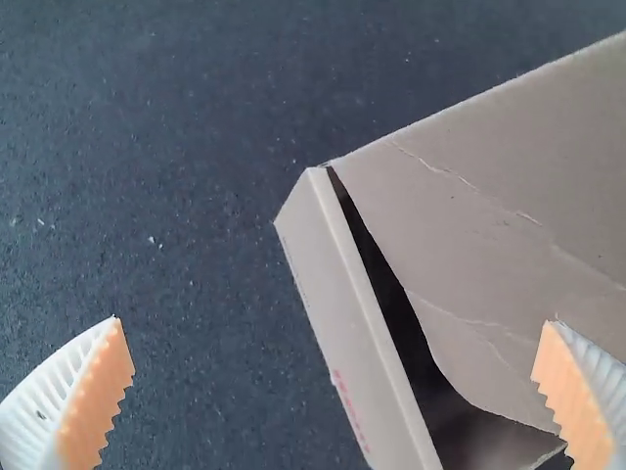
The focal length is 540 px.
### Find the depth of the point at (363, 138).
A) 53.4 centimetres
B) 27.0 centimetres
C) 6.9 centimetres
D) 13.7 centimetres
B

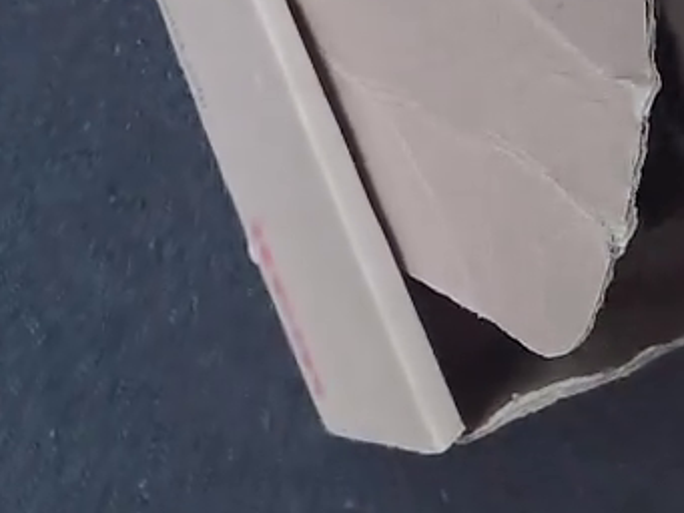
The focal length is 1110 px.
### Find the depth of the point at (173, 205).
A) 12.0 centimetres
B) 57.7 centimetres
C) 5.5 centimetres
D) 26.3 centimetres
D

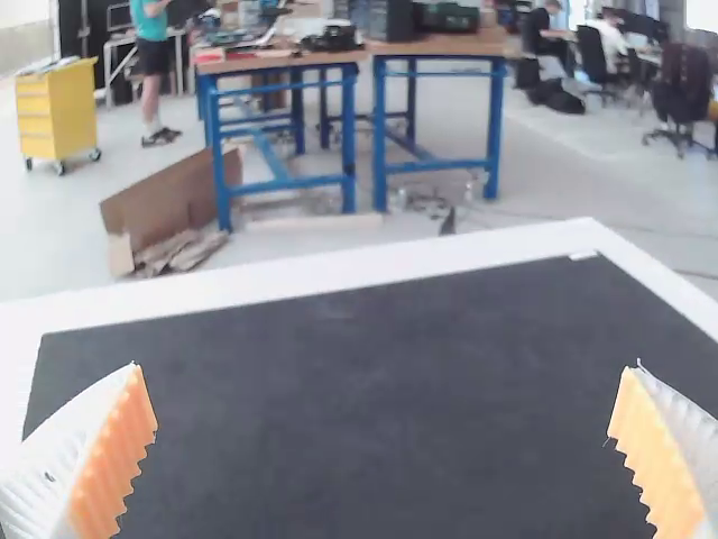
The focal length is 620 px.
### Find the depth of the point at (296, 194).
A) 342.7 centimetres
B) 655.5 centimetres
A

